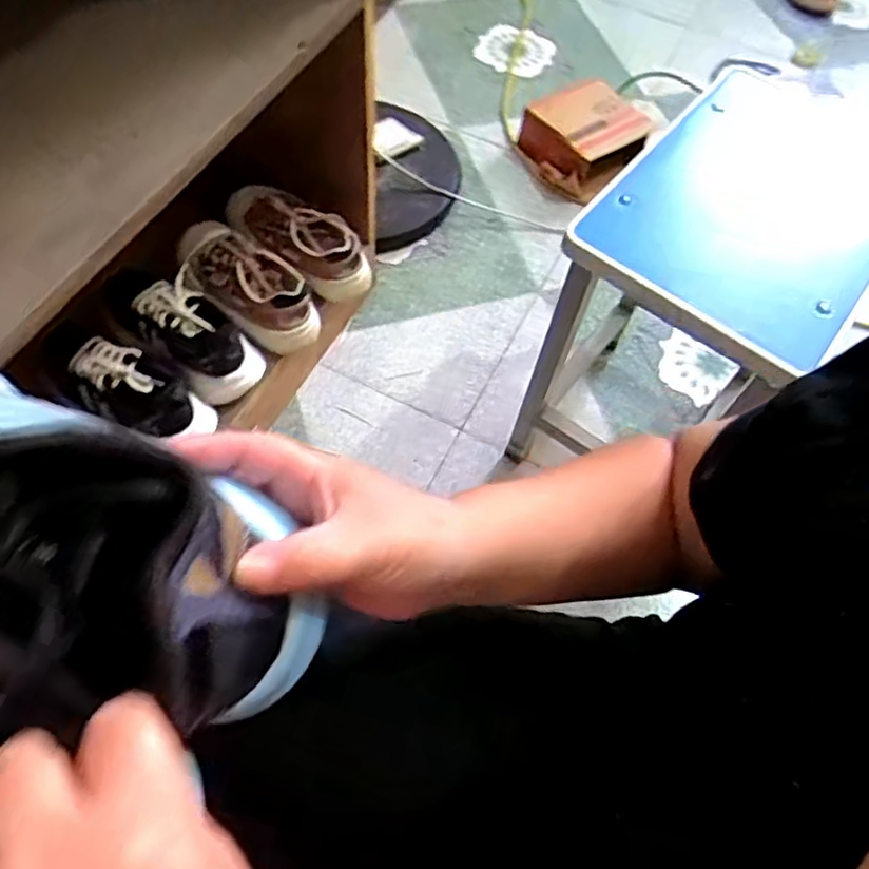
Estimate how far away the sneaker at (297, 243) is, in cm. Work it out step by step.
Edge pixels: (243, 187), (370, 288)
Real size across the line of sight ≈ 22.8 cm
Size in the image = √((370 - 243)² + (288 - 187)²) = 162 px
Focal length ≈ 680 px
Depth = focal length × real size / size in the image = 680 × 22.8 / 162 = 95.7 cm
